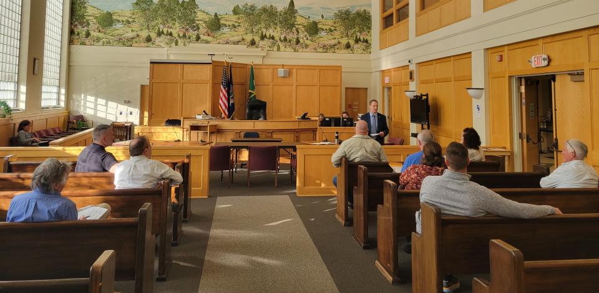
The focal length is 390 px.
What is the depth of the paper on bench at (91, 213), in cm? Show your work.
Endpoints: (77, 212), (109, 212)
Physical size: about 21.7 cm
Size in the image = 109 - 77 = 32 px
Distance = focal length * physical size / size in the image = 390 * 21.7 / 32 = 264.5 cm
